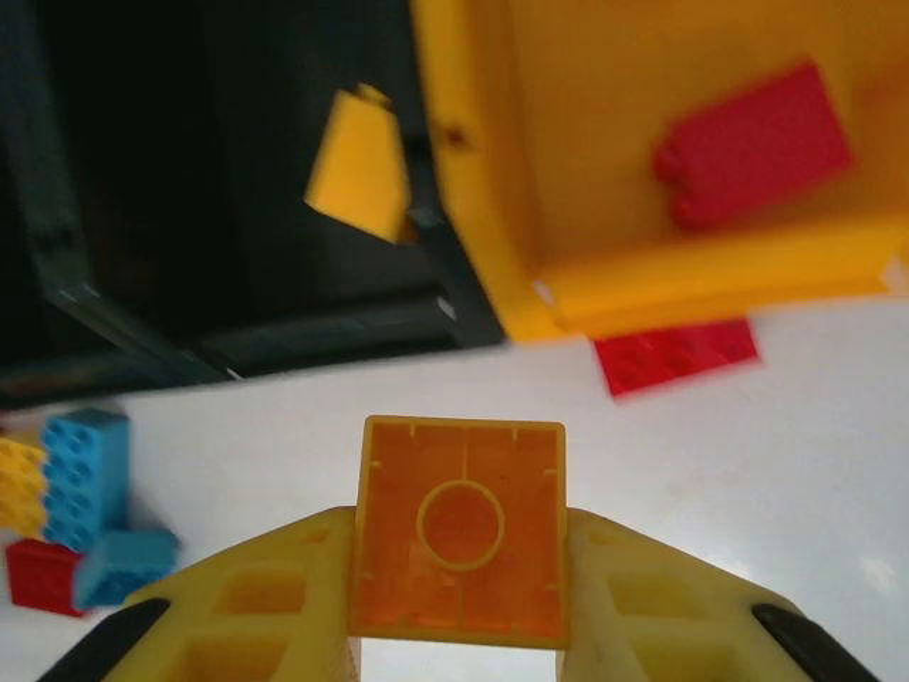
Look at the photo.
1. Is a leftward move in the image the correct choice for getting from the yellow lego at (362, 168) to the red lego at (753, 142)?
no
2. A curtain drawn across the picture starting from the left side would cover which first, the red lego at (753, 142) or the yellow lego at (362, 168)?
the yellow lego
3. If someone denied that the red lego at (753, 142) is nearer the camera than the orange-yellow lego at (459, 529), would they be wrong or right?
right
